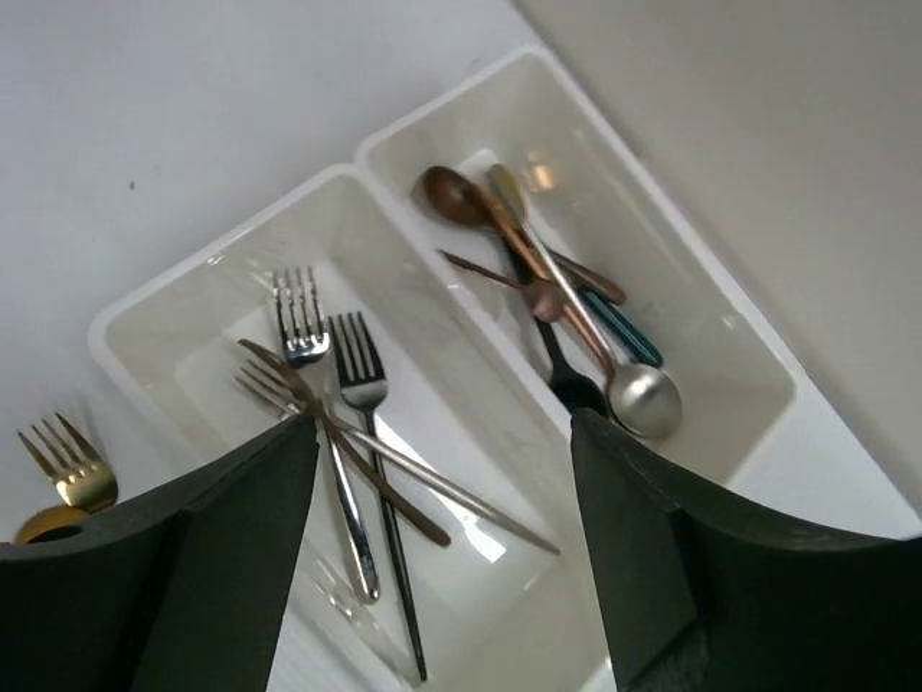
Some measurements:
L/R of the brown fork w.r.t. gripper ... Left.
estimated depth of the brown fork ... 0.29 meters.
